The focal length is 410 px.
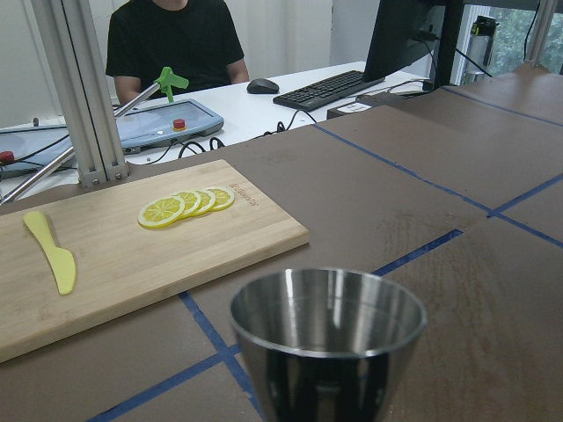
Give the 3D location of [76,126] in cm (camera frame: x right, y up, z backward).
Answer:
(-27.6, 11.7, -55.0)

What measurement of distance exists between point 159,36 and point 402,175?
1205 mm

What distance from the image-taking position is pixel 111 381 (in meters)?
0.331

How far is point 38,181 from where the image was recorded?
796mm

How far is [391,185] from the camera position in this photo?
601mm

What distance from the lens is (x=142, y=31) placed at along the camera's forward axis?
1.458 meters

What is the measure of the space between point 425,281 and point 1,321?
0.405 metres

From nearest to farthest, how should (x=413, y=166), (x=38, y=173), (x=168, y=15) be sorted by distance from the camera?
(x=413, y=166)
(x=38, y=173)
(x=168, y=15)

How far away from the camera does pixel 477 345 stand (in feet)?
1.164

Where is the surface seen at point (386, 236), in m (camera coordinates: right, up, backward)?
(0.127, -0.028, -0.495)

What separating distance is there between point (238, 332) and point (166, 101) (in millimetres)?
1198

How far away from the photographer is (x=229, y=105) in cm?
123.7

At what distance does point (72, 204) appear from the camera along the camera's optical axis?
1.740 ft

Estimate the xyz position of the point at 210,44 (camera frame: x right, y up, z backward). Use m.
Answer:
(-0.271, 0.643, -1.555)

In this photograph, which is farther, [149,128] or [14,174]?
[149,128]

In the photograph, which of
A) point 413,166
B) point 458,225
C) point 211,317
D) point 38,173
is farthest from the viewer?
point 38,173

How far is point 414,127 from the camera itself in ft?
2.606

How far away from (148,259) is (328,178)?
30.4 cm

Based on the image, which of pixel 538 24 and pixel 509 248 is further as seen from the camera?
pixel 538 24

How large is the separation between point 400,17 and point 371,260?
2.316ft

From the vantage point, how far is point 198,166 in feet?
2.046

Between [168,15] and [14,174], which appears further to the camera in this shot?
[168,15]

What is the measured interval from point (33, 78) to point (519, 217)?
2.359m
